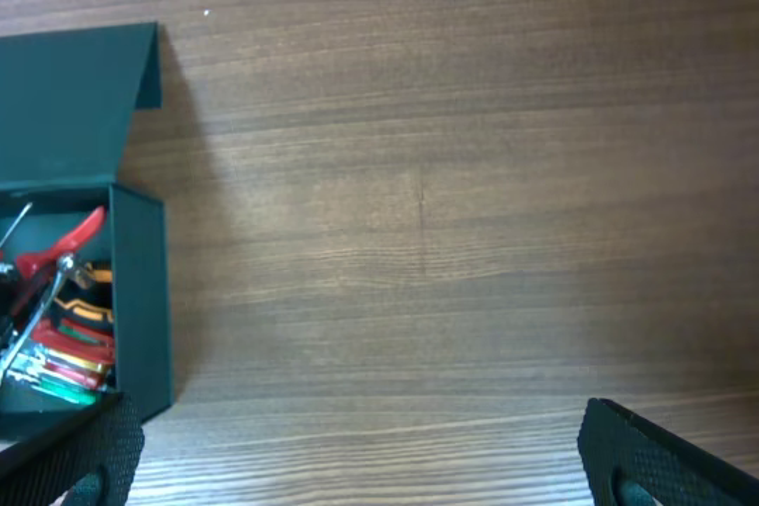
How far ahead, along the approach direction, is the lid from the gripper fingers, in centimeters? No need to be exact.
31 cm
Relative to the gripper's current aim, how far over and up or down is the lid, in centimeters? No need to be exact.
left: 27 cm, then up: 3 cm
